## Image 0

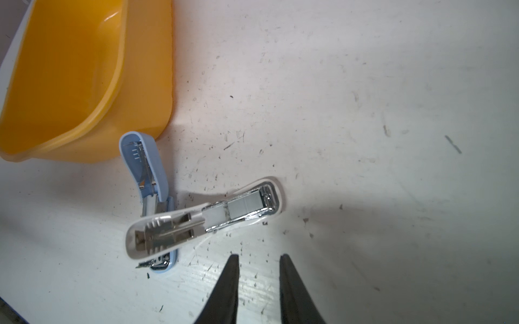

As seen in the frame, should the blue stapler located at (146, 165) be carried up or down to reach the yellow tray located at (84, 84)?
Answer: up
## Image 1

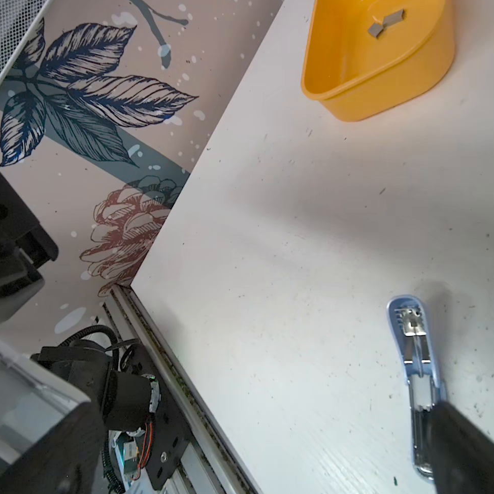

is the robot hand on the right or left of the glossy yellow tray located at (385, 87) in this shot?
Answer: left
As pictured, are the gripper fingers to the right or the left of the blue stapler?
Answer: left
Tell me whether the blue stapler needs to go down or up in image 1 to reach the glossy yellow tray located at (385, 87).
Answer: up
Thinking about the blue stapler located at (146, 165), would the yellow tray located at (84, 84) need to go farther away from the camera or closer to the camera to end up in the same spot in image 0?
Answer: closer
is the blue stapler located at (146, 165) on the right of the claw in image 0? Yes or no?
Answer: no
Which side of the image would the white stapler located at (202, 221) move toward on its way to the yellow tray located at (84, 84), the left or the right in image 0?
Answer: left
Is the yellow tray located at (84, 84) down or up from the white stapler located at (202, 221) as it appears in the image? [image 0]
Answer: up
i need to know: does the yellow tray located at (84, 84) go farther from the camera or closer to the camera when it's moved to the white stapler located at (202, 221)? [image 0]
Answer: closer
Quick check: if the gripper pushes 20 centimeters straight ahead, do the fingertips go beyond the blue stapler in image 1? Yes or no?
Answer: yes
